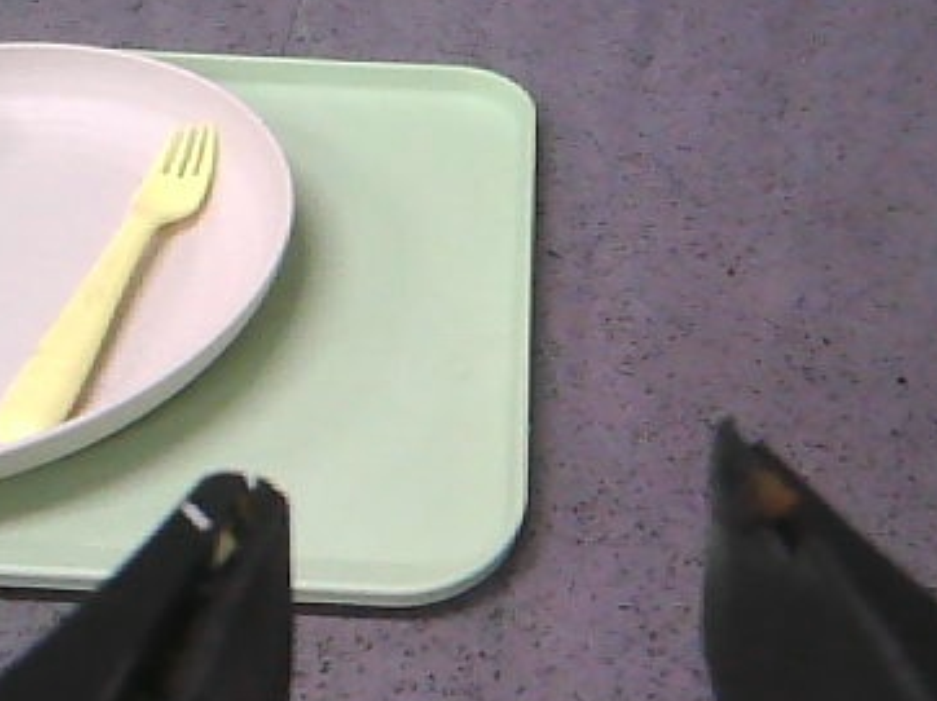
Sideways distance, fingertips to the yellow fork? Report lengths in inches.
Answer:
left: 4.5
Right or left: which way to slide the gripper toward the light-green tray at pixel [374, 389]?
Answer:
left
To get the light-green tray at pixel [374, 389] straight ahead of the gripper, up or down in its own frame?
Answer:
down
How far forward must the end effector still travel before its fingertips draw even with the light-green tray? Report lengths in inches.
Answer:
10.1
